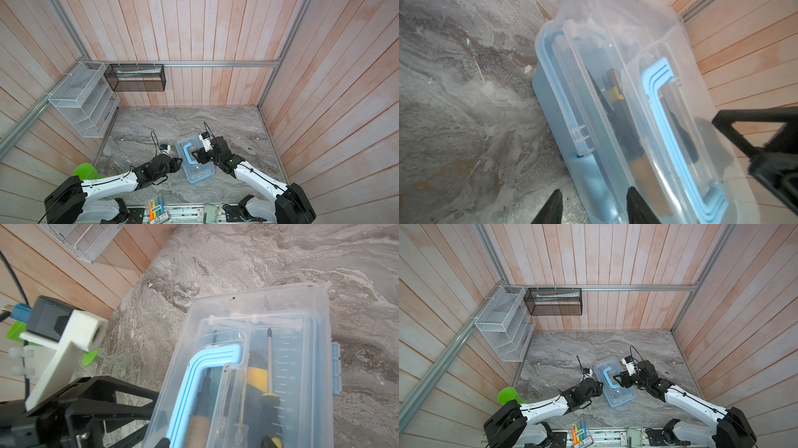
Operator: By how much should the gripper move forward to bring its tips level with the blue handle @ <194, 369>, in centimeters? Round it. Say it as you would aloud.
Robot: Seven centimetres
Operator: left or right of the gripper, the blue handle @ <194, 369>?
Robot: Left
